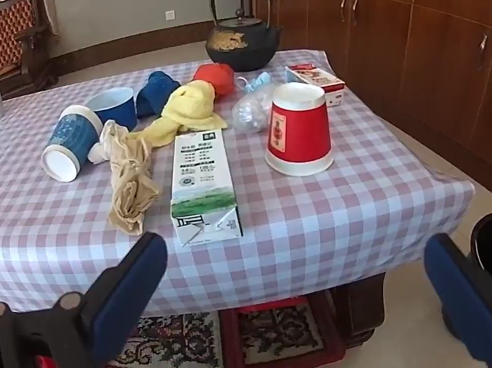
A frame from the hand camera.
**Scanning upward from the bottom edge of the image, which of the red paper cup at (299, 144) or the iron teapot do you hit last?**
The iron teapot

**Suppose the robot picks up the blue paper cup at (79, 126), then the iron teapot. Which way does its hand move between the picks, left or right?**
Right

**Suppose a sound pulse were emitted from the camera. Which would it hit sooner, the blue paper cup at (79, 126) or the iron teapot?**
The blue paper cup

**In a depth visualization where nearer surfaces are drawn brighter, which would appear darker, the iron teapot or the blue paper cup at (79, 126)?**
The iron teapot

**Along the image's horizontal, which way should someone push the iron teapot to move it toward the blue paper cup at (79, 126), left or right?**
Left

